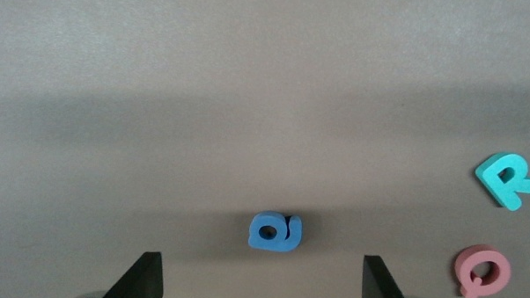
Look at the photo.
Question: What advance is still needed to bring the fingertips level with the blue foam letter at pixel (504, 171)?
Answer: 5.0 centimetres forward.

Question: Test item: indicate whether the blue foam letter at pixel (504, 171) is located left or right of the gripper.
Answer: Going by the photo, right.

